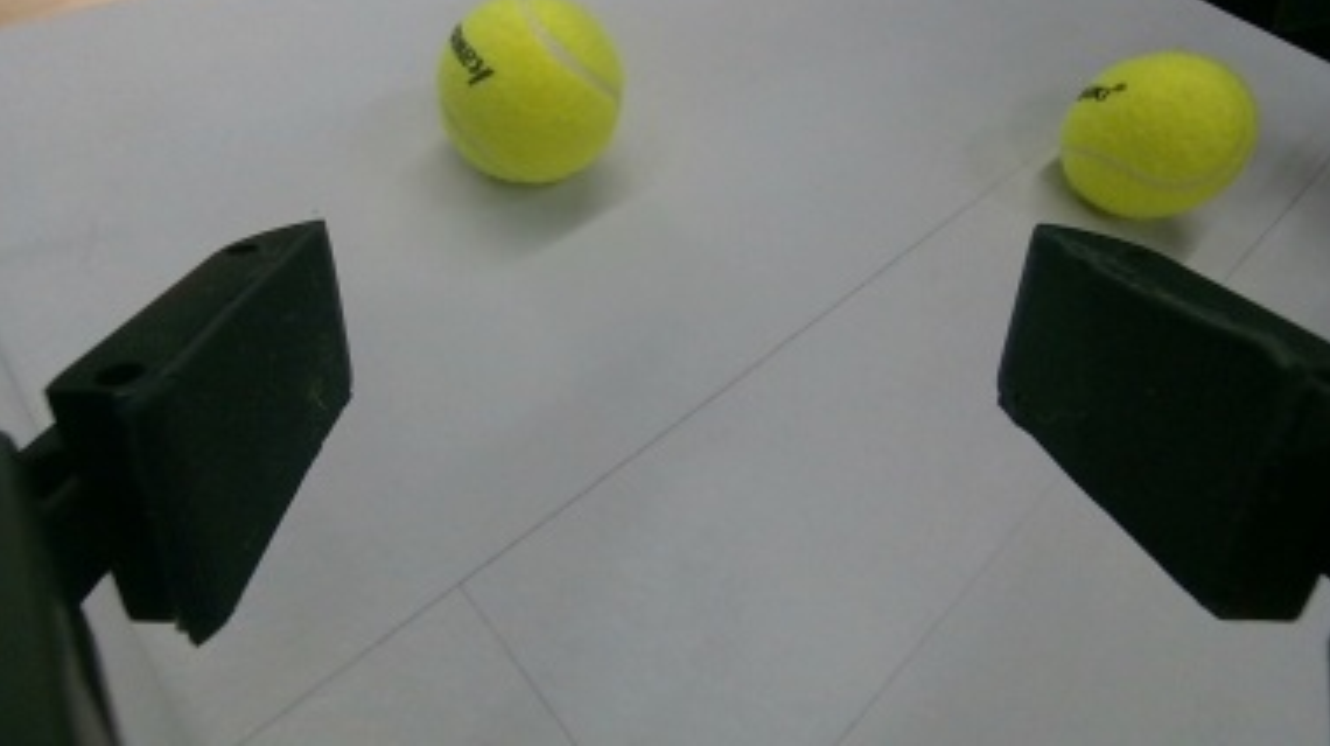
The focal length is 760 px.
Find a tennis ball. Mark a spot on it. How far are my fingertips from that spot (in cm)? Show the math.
Where the fingertips would meet: at (659, 293), depth ≈ 10.8 cm
Tennis ball: at (1160, 124), depth ≈ 28.7 cm
Ahead = object depth - fingertip depth = 28.7 - 10.8 = 17.9 cm
Right of the fingertips ≈ 19.9 cm
Down from the fingertips ≈ -7.2 cm
Distance = √(ahead² + right² + down²) = √(17.9² + 19.9² + (-7.2)²) = 27.7 cm
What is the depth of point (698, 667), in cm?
19.6
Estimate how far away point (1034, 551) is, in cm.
23.0
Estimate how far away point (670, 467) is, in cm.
22.9
